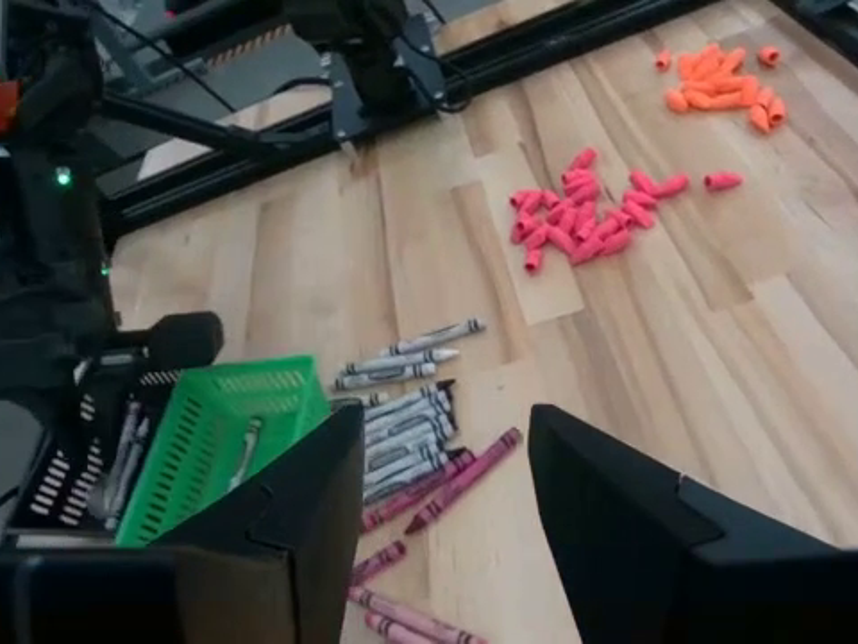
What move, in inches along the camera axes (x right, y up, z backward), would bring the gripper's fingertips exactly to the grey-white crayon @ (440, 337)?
(0.8, 0.4, -12.4)
